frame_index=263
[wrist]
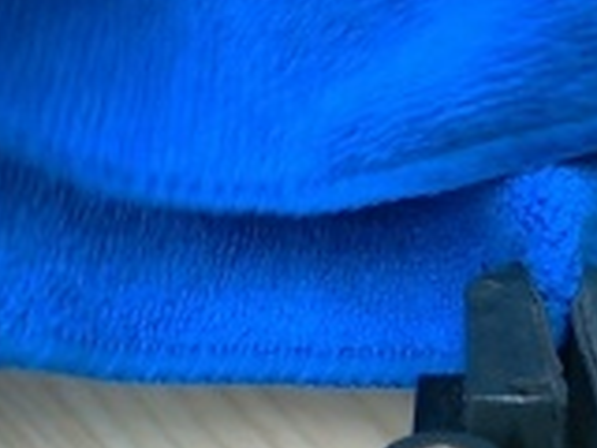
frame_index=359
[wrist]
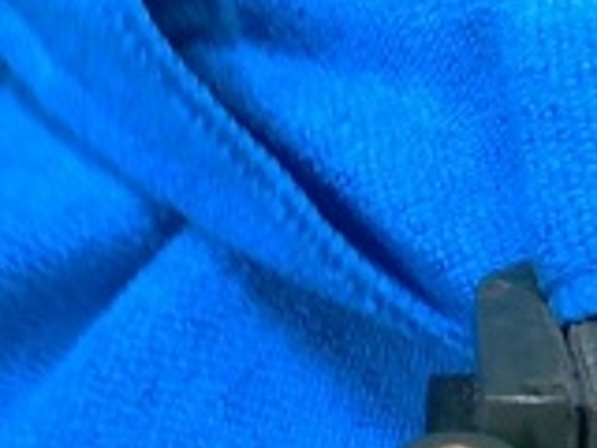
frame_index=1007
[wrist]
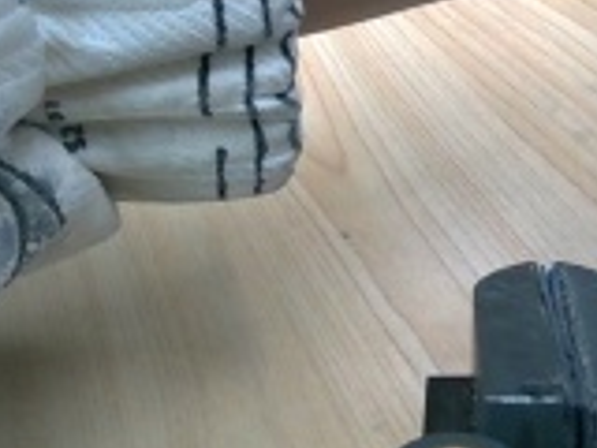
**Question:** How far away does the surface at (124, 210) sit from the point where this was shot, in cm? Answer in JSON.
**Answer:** {"result_cm": 26.7}

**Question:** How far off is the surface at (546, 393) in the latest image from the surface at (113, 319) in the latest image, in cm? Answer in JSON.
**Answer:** {"result_cm": 17.6}

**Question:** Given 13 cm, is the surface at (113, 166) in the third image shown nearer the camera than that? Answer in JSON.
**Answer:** {"result": false}

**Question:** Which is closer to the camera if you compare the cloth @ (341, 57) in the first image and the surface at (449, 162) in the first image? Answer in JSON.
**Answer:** {"result": "surface at (449, 162) in the first image"}

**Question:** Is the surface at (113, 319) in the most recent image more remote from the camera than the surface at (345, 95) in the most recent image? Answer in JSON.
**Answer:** {"result": false}

